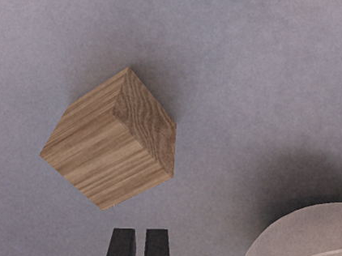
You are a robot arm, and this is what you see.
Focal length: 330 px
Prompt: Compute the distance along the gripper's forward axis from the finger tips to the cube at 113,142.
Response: 74 mm

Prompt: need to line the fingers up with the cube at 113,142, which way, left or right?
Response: left

